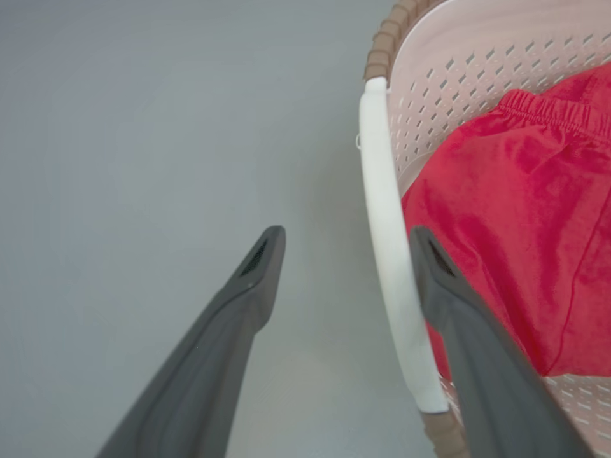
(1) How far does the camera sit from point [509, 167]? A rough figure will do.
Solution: 15 centimetres.
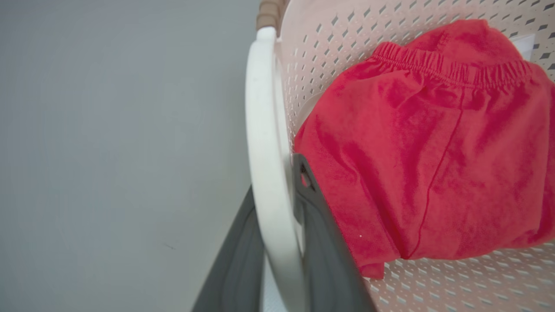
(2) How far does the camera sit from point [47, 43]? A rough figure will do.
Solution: 36 centimetres.
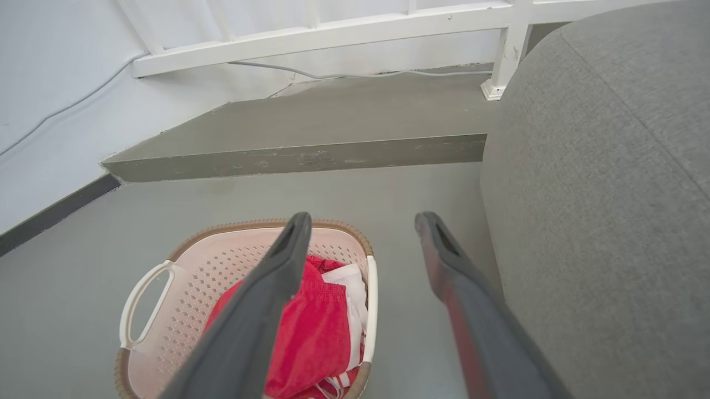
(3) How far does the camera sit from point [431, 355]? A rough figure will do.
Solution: 36 centimetres.
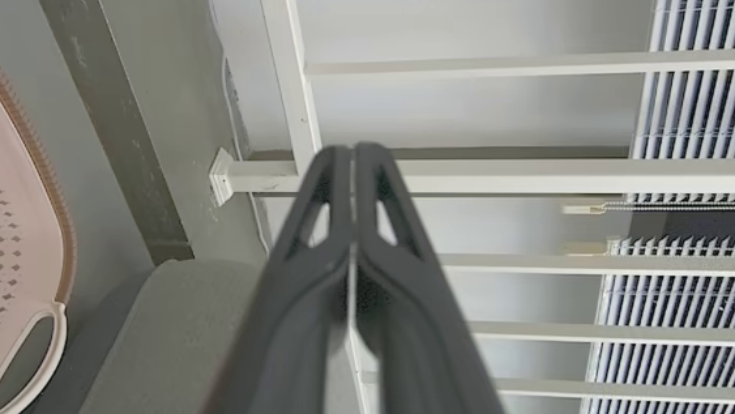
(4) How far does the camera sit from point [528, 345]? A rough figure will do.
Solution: 136 centimetres.
